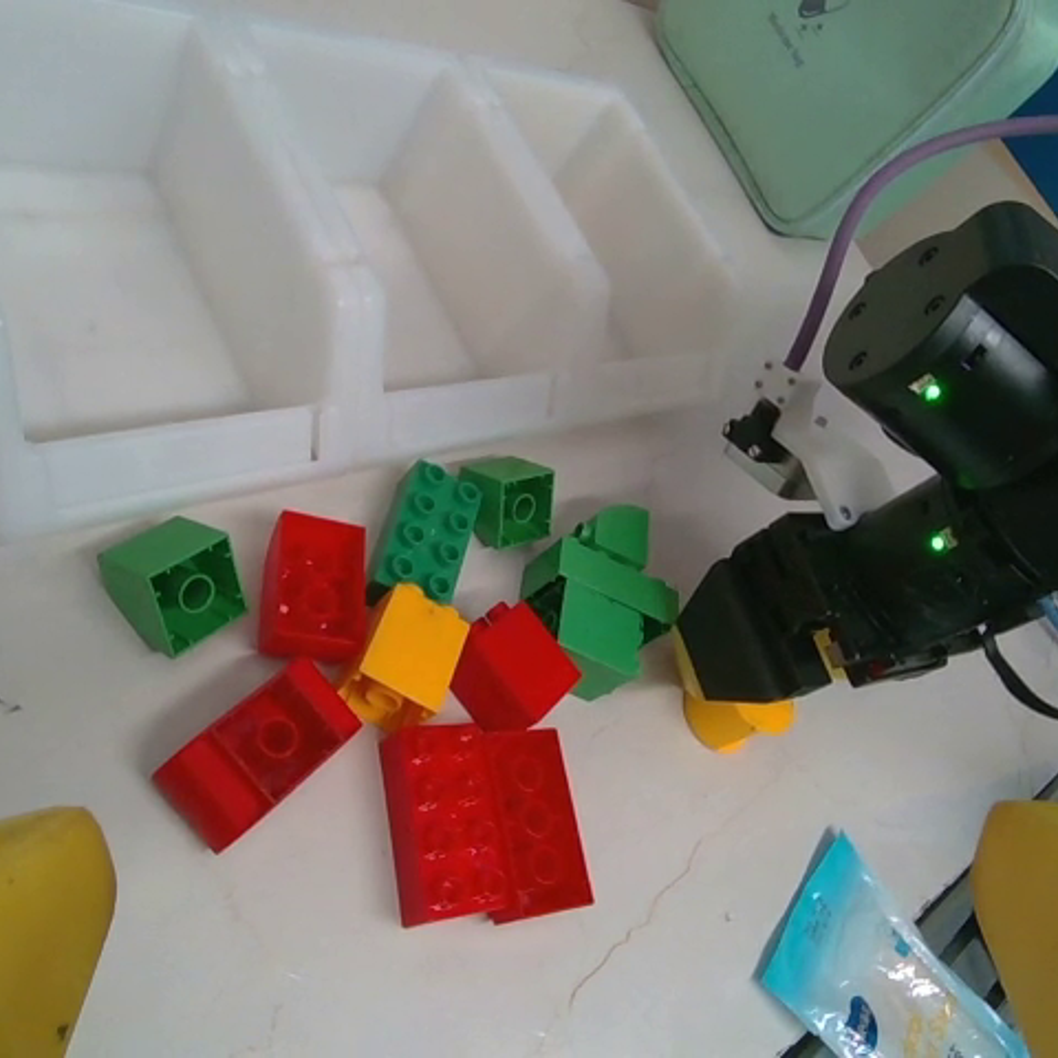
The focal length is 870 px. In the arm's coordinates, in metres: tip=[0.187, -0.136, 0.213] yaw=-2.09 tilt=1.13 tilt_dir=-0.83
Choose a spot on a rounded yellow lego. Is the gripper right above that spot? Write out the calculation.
Rounded yellow lego: pixel (728, 715)
Going straight down, the gripper lands at: (142, 1001)
Error right in the image ≈ 0.212 m
Error up in the image ≈ 0.117 m
Image right, in the arm's axes = (cos(yaw), sin(yaw)) = (cos(-2.09), sin(-2.09)) = (-0.496, -0.868)
Image up, in the arm's axes = (-sin(yaw), cos(yaw)) = (0.868, -0.496)
Move = error right * image right + error up * image up = 0.212 * (-0.496, -0.868) + 0.117 * (0.868, -0.496) = (-0.004, -0.242) m
New position = tip + move = (0.187, -0.136) + (-0.004, -0.242) = (0.183, -0.378) m
Length of the move = sqrt((-0.004)^2 + (-0.242)^2) = 0.242 m
Lined up (within 0.02 m)? 0.242 >= 0.02, so no
